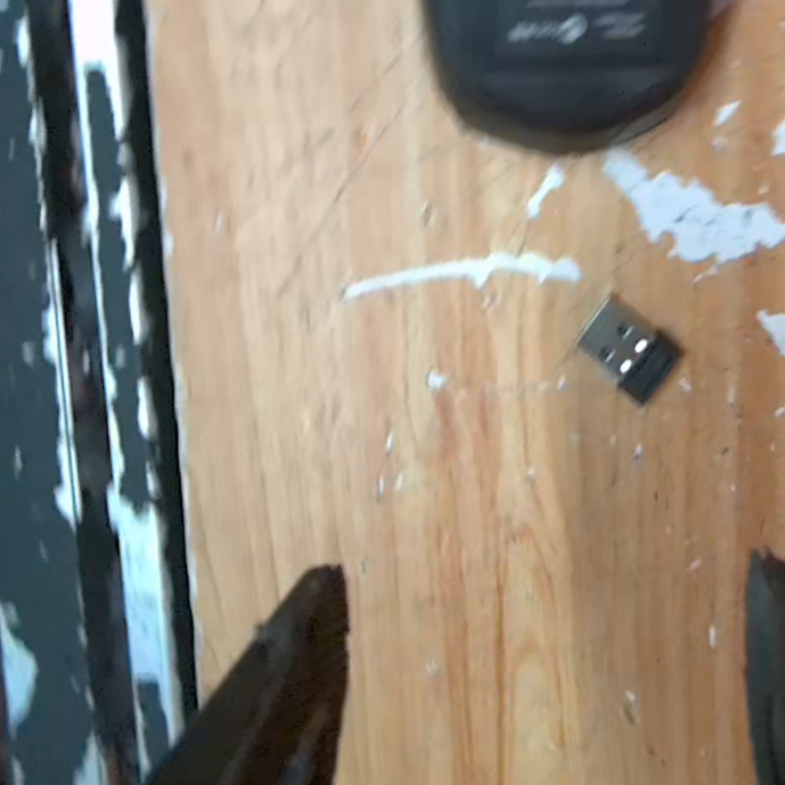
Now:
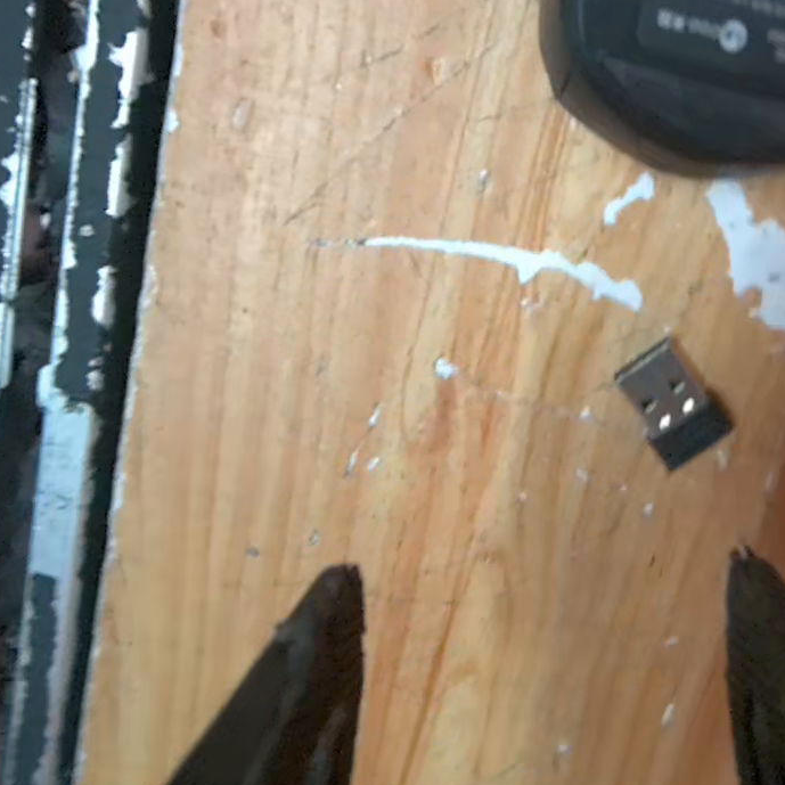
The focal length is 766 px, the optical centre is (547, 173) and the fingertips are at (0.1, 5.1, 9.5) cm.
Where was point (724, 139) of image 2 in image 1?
[594, 109]
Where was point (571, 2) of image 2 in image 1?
[445, 43]
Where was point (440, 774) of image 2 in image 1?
[531, 757]
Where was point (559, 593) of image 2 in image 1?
[586, 551]
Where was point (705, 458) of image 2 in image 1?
[671, 389]
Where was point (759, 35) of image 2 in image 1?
[592, 23]
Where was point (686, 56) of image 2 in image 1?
[541, 55]
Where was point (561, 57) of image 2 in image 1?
[452, 88]
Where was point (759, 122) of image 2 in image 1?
[615, 86]
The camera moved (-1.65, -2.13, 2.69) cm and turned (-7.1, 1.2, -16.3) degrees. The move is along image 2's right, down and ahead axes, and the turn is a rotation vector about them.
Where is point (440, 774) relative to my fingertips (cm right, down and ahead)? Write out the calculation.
Same point in image 1: (531, 757)
Lens distortion: small
With the camera's turn undone = (531, 757) rotated by (7.1, -1.2, 16.3) degrees = (379, 594)
Disparity in y = 594 - 774 = -180 px
Pixels from centre = 594 - 173 = 421 px
Depth = (focal length * move down - pixels from centre * move ahead) / disparity = (766 * (-2.13) - 421 * 2.69) / (-180) = (-1631.58 - 1132.49) / (-180) = -2764.07 / (-180) = 15.4 cm
Right of the camera: about -2.1 cm
Down from the camera: about 11.3 cm
From the fingertips = (right, down, depth) - fingertips = (-2.1, 11.3, 15.4) - (0.1, 5.1, 9.5) = (-2.2, 6.2, 5.9) cm
Would the fingertips close on that exact spot? no
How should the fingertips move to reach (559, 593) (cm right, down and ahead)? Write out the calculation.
Same point in image 1: (586, 551)
Lens distortion: small
With the camera's turn undone = (586, 551) rotated by (7.1, -1.2, 16.3) degrees = (479, 434)
Disparity in y = 434 - 593 = -159 px
Pixels from centre = 434 - 173 = 261 px
Depth = (focal length * move down - pixels from centre * move ahead) / disparity = (766 * (-2.13) - 261 * 2.69) / (-159) = (-1631.58 - 702.09) / (-159) = -2333.67 / (-159) = 14.7 cm
Right of the camera: about 0.2 cm
Down from the camera: about 7.5 cm
From the fingertips = (right, down, depth) - fingertips = (0.2, 7.5, 14.7) - (0.1, 5.1, 9.5) = (0.1, 2.4, 5.2) cm
Would the fingertips close on that exact spot? no
